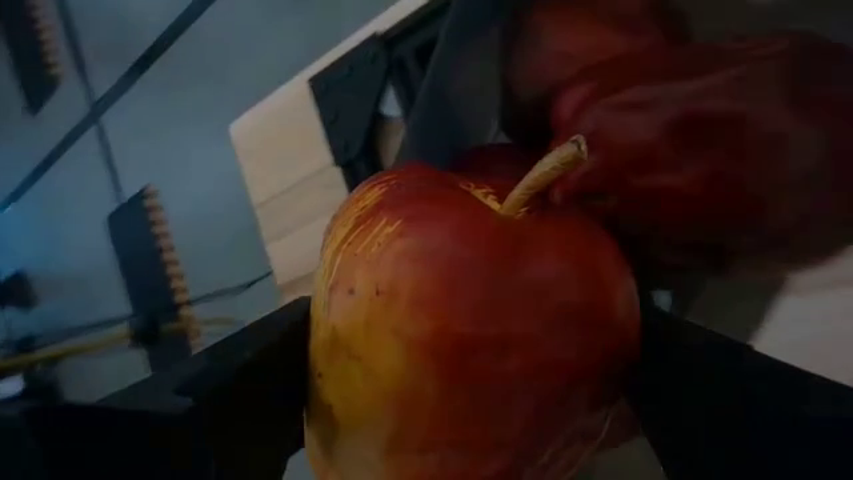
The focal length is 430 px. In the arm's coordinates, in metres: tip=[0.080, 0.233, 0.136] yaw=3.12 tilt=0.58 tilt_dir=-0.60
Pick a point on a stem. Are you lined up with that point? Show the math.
Stem: at (545, 174)
Spot straight below the gripper: (469, 319)
Offset right in the picture ≈ 0.023 m
Offset up in the picture ≈ 0.034 m
Picture right, in the arm's axes = (cos(yaw), sin(yaw)) = (cos(3.12), sin(3.12)) = (-1.000, 0.022)
Picture up, in the arm's axes = (-sin(yaw), cos(yaw)) = (-0.022, -1.000)
Move = offset right × picture right + offset up × picture up = 0.023 × (-1.000, 0.022) + 0.034 × (-0.022, -1.000) = (-0.024, -0.033) m
New position = tip + move = (0.080, 0.233) + (-0.024, -0.033) = (0.056, 0.200) m
Length of the move = √((-0.024)² + (-0.033)²) = 0.041 m
Lined up (within 0.02 m)? 0.041 ≥ 0.02, so no
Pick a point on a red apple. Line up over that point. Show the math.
Red apple: at (465, 307)
Spot straight below the gripper: (469, 319)
Offset right in the picture ≈ 0.013 m
Offset up in the picture ≈ 0.010 m
Picture right, in the arm's axes = (cos(yaw), sin(yaw)) = (cos(3.12), sin(3.12)) = (-1.000, 0.022)
Picture up, in the arm's axes = (-sin(yaw), cos(yaw)) = (-0.022, -1.000)
Move = offset right × picture right + offset up × picture up = 0.013 × (-1.000, 0.022) + 0.010 × (-0.022, -1.000) = (-0.013, -0.010) m
New position = tip + move = (0.080, 0.233) + (-0.013, -0.010) = (0.067, 0.223) m
Length of the move = √((-0.013)² + (-0.010)²) = 0.016 m
Lined up to begin with (within 0.02 m)? 0.016 < 0.02, so yes
